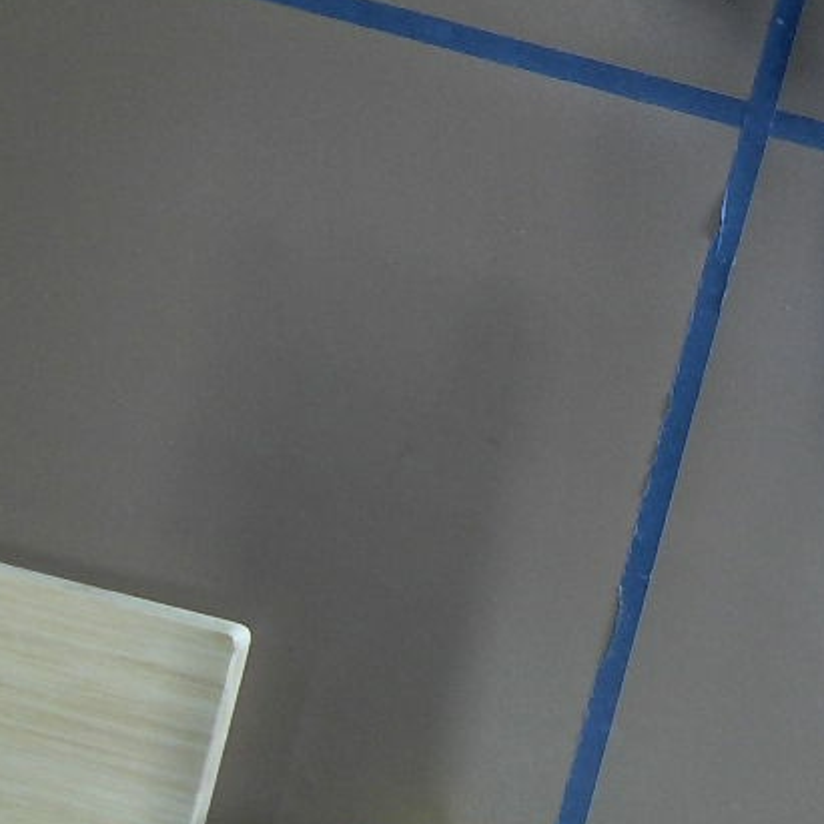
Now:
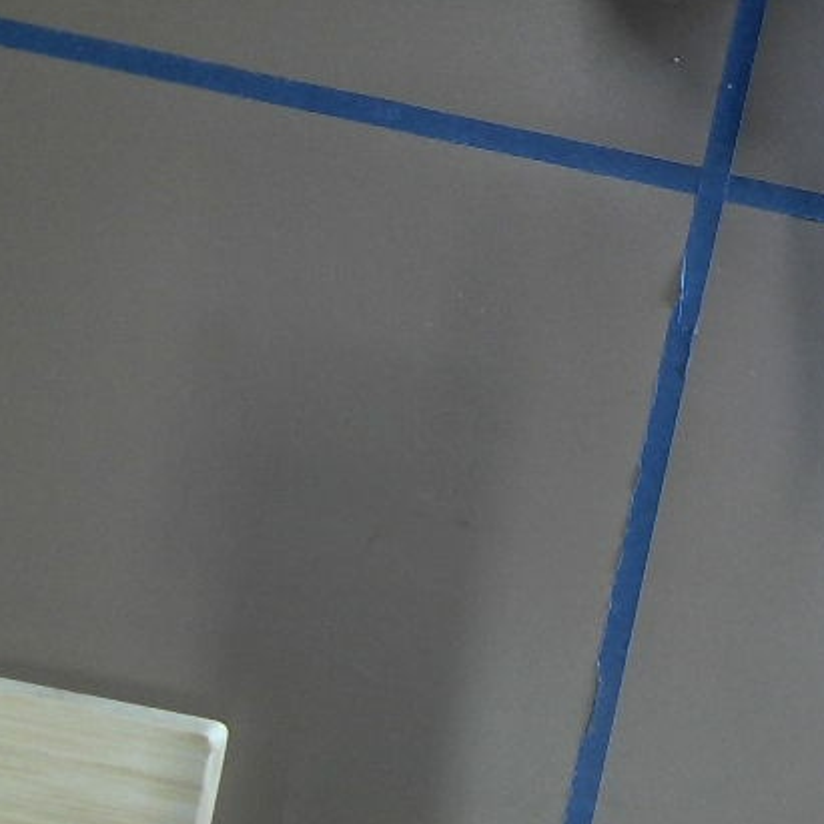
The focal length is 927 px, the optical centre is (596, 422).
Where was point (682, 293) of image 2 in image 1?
[722, 226]
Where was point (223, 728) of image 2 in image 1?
[246, 631]
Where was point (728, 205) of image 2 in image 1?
[772, 140]
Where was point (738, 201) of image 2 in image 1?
[783, 136]
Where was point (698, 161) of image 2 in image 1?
[745, 94]
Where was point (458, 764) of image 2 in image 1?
[476, 680]
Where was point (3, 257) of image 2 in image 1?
[51, 155]
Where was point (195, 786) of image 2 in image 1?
[217, 685]
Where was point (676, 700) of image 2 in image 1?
[695, 628]
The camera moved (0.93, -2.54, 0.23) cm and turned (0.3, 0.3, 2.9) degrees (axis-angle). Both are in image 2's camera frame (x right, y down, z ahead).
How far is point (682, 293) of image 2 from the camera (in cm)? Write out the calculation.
Match in image 1: (722, 226)
Lens distortion: small
Without the rotation = (722, 226) rotated by (-0.3, -0.3, -2.9) degrees = (707, 225)
Shift in y = 225 − 293 = -68 px
Pixels from centre = 225 − 422 = -197 px
Depth = (focal length × move down − pixels from centre × move ahead) / shift = (927 × (-2.54) − (-197) × 0.23) / (-68) = (-2354.58 − (-45.31)) / (-68) = -2309.27 / (-68) = 34.0 cm
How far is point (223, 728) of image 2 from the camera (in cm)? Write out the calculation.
Match in image 1: (246, 631)
Lens distortion: small
Without the rotation = (246, 631) rotated by (-0.3, -0.3, -2.9) degrees = (251, 654)
Shift in y = 654 − 728 = -74 px
Pixels from centre = 654 − 422 = 232 px
Depth = (focal length × move down − pixels from centre × move ahead) / shift = (927 × (-2.54) − 232 × 0.23) / (-74) = (-2354.58 − 53.36) / (-74) = -2407.94 / (-74) = 32.5 cm
